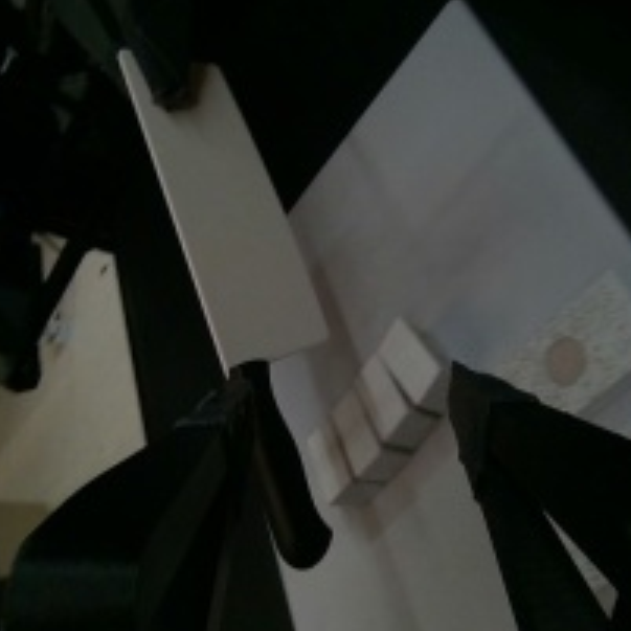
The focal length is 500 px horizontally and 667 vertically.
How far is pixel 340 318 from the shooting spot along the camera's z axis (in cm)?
35.6

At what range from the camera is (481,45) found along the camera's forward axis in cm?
32.2

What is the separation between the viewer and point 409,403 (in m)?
0.277

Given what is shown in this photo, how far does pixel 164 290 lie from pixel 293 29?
233 mm

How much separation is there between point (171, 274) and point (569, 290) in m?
0.387

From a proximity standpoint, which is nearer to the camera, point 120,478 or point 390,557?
point 120,478

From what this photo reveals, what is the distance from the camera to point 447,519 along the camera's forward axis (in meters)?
0.280

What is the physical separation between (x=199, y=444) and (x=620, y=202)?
240 mm

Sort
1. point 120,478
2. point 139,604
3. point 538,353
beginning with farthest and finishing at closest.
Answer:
point 538,353
point 120,478
point 139,604

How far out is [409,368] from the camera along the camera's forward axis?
0.917 ft

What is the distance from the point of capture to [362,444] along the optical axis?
0.291m

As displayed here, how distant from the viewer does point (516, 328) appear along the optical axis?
27.0cm

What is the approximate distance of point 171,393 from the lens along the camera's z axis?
0.476 m

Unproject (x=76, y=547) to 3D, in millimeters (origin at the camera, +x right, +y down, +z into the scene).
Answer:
(-36, 27, 75)

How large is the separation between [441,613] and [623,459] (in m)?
0.216

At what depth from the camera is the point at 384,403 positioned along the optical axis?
0.285 m

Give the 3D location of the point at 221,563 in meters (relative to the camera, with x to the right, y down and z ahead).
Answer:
(-0.022, 0.043, 0.113)

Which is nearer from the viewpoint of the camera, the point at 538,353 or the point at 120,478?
the point at 120,478

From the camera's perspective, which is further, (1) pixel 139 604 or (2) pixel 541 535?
(2) pixel 541 535

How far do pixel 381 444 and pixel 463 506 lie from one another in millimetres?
53

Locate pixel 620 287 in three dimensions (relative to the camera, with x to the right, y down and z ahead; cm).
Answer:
(14.6, -1.0, 23.2)

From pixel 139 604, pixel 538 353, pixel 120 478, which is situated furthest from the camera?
pixel 538 353

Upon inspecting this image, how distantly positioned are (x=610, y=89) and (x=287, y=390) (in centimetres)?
25.3
